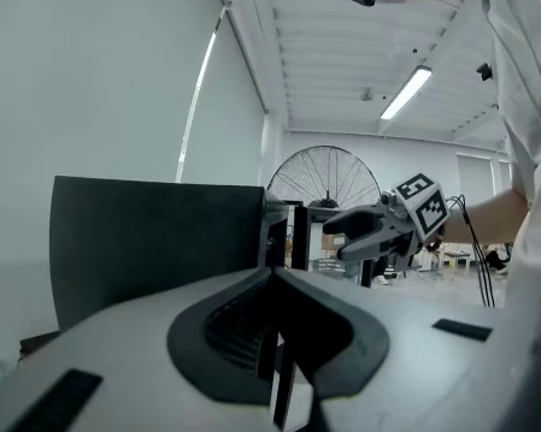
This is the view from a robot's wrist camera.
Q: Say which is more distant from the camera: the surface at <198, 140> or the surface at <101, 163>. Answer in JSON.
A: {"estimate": "surface at <198, 140>"}
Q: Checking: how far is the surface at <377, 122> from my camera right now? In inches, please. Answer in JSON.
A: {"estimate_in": 119.4}
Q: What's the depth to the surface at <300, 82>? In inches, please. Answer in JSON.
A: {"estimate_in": 86.6}
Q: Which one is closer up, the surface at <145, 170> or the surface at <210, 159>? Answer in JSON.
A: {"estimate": "surface at <145, 170>"}
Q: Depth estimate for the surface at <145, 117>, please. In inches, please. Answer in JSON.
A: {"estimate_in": 22.5}
